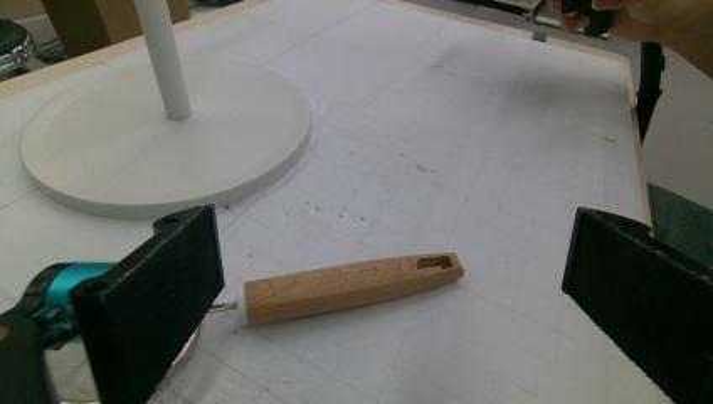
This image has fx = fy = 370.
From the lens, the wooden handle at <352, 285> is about 0.19 m away.
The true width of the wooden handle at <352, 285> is 0.02 m.
